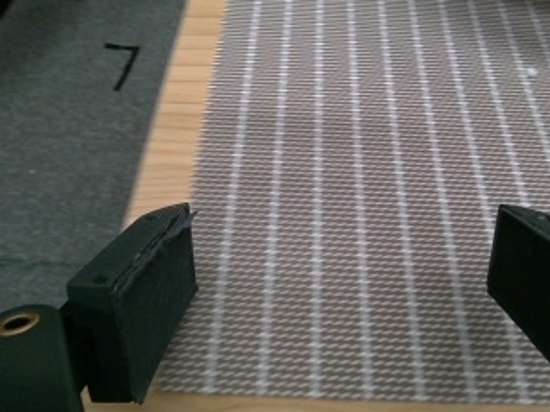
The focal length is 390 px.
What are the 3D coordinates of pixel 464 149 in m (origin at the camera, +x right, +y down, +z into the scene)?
(0.063, -0.019, 0.125)

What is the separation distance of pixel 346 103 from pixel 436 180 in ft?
0.136

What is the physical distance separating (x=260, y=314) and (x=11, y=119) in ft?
3.759

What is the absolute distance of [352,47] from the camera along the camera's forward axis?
14.8 centimetres

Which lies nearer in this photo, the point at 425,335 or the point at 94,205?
the point at 425,335

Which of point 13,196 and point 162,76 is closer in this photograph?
point 13,196

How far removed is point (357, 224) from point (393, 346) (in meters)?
0.035

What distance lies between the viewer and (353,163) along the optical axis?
0.124m

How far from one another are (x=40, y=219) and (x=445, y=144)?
0.945 metres

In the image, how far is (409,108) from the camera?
13.4cm

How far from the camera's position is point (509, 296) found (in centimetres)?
8.1

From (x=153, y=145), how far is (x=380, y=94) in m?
0.081

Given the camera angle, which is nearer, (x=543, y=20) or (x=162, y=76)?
(x=543, y=20)

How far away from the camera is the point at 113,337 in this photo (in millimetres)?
65

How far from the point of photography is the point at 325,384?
0.095 metres

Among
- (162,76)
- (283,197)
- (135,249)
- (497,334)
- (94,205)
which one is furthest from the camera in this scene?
(162,76)

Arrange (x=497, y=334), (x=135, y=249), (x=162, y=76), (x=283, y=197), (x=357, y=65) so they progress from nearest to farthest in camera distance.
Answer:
(x=135, y=249) → (x=497, y=334) → (x=283, y=197) → (x=357, y=65) → (x=162, y=76)

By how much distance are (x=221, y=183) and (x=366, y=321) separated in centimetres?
6.0

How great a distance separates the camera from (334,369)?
97 mm

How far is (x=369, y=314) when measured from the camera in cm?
10.2

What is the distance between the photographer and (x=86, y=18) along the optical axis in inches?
46.47

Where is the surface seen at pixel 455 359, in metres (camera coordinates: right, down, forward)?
(0.046, 0.039, 0.096)

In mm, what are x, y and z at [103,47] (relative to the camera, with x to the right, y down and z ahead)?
(-477, -443, 1123)
